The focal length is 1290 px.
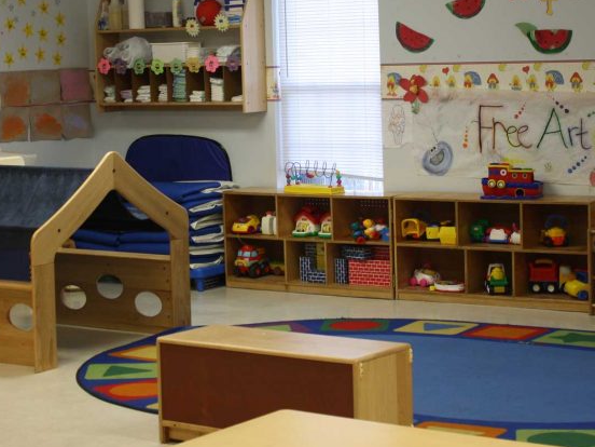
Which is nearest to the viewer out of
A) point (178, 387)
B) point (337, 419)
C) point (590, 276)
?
point (337, 419)

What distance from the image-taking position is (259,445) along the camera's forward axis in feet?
11.8

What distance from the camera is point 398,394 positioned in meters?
5.11

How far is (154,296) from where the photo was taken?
8005 millimetres

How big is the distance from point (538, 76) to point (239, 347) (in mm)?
4112

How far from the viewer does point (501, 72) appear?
873 cm

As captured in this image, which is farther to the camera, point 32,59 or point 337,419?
point 32,59

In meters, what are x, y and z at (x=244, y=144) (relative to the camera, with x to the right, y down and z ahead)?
(-0.41, -0.61, 9.87)

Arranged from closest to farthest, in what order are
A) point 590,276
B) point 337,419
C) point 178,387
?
point 337,419 → point 178,387 → point 590,276

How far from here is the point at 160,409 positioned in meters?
5.57

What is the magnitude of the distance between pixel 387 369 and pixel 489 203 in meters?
3.95

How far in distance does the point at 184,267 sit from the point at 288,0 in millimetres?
2718

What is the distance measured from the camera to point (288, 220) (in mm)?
9405

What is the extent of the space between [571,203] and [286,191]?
6.96ft

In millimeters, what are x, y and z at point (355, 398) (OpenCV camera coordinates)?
(214, 655, 4878)

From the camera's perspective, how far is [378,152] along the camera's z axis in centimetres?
938

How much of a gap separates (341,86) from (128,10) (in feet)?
5.99

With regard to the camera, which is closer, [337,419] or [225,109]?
[337,419]

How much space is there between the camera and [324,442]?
362 cm

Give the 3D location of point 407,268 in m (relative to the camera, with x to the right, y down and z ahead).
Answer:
(0.76, 0.31, 9.00)

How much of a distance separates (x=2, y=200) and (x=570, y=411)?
3.44m

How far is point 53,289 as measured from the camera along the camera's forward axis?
6915 millimetres

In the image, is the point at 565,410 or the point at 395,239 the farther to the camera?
the point at 395,239
